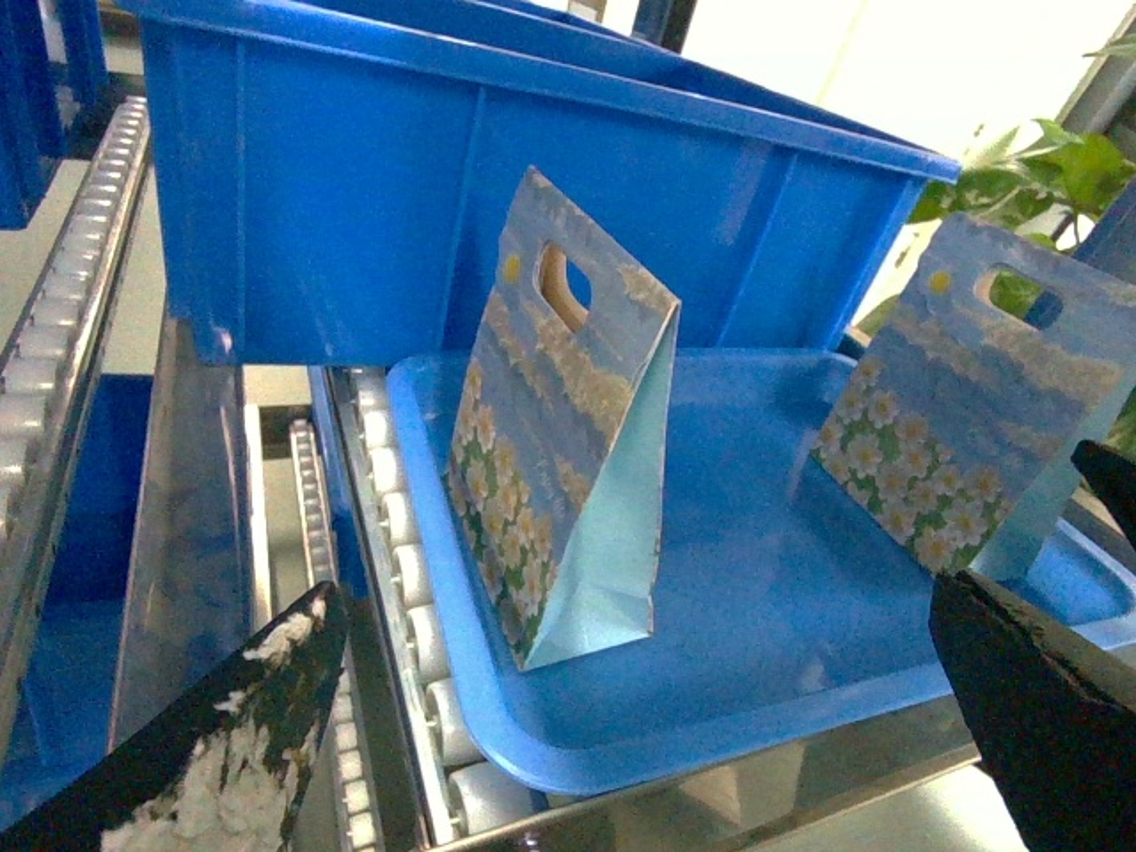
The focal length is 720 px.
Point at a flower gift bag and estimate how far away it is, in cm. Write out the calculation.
Location: (535, 446)
Edge pixels: (540, 666), (580, 210)
Span in the image = sqrt((580 - 540)**2 + (666 - 210)**2) = 458 px
Actual span ~ 16.7 cm
Depth = focal length * actual span / span in the image = 720 * 16.7 / 458 = 26.3 cm
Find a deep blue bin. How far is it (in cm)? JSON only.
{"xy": [446, 197], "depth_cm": 35.5}
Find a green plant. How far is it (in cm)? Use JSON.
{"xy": [1048, 169], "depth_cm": 106.8}
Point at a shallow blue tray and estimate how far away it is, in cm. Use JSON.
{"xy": [781, 712], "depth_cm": 24.2}
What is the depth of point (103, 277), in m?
0.477
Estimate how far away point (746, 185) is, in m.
0.434
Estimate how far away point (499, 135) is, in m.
0.346
